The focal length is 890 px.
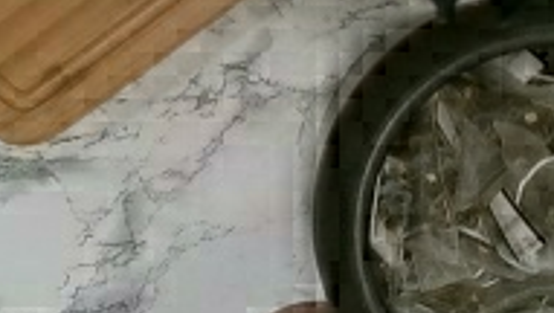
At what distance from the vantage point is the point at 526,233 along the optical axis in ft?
0.845

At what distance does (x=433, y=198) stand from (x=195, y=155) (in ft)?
0.557

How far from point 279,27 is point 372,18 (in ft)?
0.148

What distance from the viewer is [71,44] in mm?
421

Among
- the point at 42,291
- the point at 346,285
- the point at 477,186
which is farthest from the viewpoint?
the point at 42,291

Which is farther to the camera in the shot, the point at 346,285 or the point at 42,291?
the point at 42,291

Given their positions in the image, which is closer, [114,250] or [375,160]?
[375,160]

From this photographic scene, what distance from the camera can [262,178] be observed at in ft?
1.452

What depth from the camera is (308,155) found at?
1.444 feet

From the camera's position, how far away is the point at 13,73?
424 millimetres

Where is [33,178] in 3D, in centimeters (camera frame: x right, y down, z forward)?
(-12.0, 1.1, 44.9)

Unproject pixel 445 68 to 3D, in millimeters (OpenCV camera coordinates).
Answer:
(55, -29, 291)

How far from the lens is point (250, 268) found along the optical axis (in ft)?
1.472

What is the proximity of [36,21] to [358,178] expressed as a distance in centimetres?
19.9

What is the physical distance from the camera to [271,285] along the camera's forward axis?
0.449m

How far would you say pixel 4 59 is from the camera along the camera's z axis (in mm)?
423

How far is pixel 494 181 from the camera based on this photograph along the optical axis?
0.271 metres

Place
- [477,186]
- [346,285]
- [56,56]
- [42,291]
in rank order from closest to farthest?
[477,186] < [346,285] < [56,56] < [42,291]

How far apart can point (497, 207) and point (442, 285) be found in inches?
1.89

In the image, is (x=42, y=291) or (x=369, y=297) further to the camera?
(x=42, y=291)

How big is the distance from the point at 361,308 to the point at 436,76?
8.3 centimetres

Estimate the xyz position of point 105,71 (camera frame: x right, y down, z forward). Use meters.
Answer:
(-0.079, -0.040, 0.421)

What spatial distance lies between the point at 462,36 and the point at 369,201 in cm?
6.3
